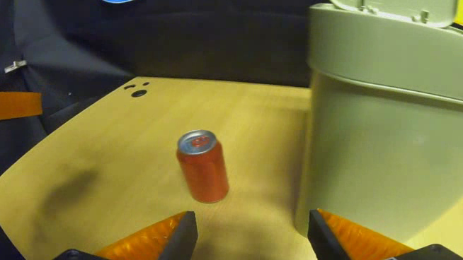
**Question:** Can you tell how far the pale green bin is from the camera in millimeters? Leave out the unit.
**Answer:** 129

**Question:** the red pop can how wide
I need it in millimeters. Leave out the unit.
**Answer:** 60

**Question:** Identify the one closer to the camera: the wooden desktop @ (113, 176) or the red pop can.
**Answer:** red pop can

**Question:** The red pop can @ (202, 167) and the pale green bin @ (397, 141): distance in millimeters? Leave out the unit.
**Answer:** 229

